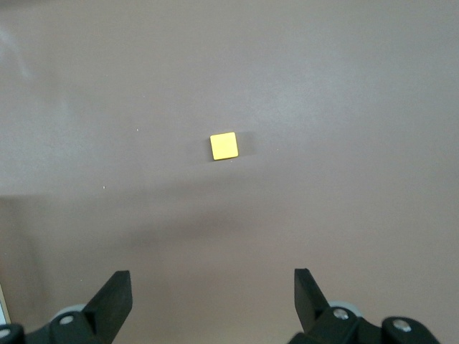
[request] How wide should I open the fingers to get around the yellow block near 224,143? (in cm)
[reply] 5.1 cm
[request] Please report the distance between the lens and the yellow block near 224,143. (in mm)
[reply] 562 mm
